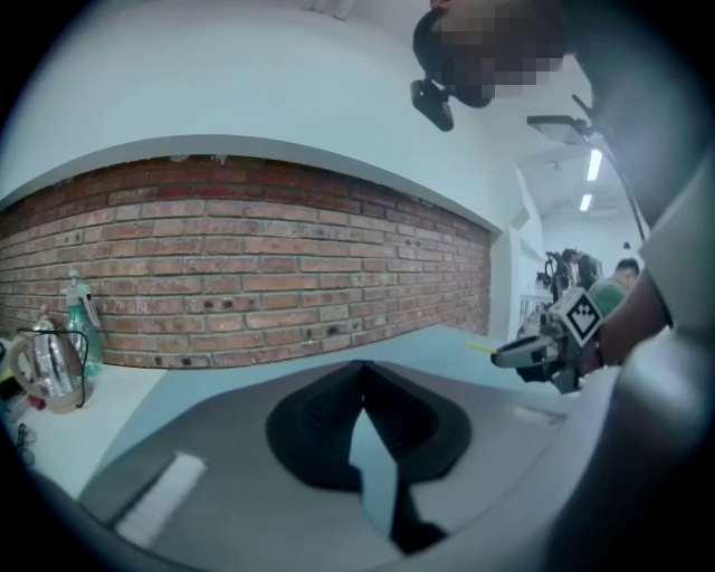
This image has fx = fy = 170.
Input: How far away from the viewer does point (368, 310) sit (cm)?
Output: 66.6
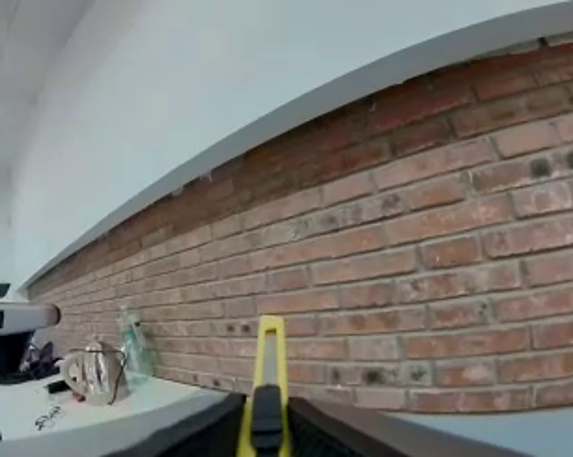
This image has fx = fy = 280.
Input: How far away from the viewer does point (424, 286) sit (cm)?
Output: 50.8
